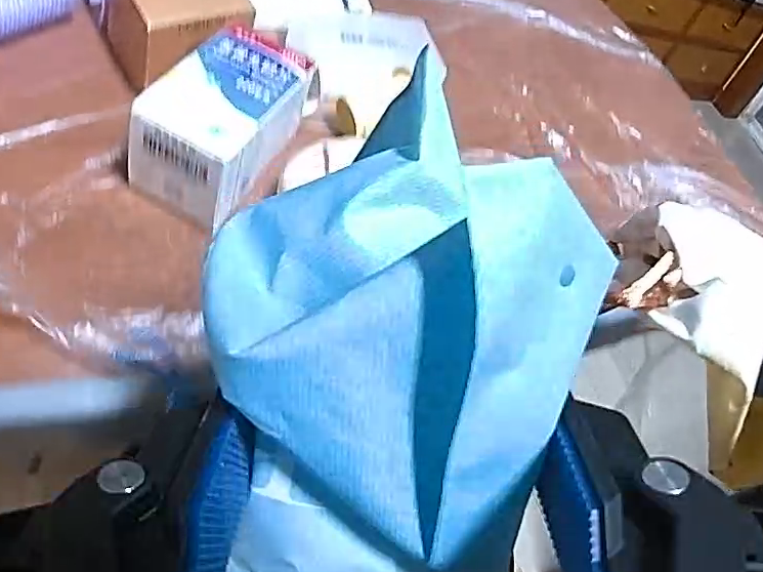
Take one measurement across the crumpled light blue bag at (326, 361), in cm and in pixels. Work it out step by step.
Physical span ≈ 5.4 cm
Edge pixels: (202, 318), (549, 439)
Span in the image = √((549 - 202)² + (439 - 318)²) = 367 px
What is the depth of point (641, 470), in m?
0.077
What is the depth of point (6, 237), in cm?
21.5
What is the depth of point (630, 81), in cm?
46.1
